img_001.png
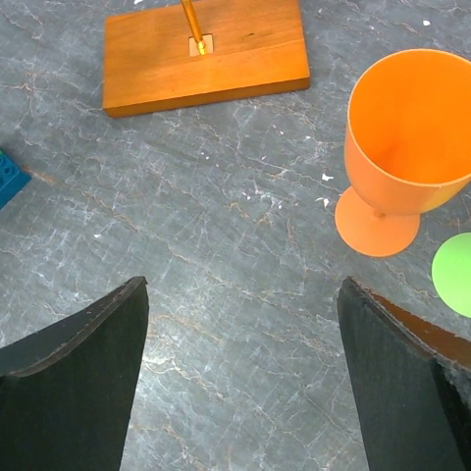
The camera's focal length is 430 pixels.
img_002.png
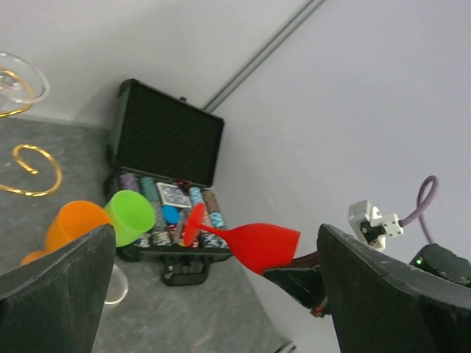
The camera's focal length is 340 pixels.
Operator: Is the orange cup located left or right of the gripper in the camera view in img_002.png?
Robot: left
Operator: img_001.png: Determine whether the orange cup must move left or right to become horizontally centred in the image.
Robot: left
